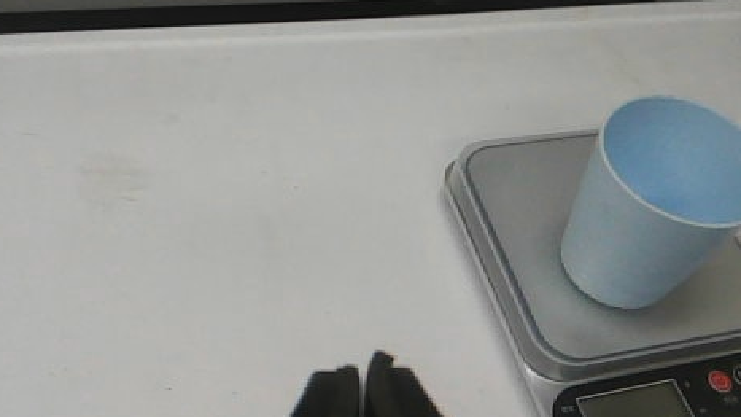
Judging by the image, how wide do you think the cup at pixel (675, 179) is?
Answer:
My estimate is 0.067 meters.
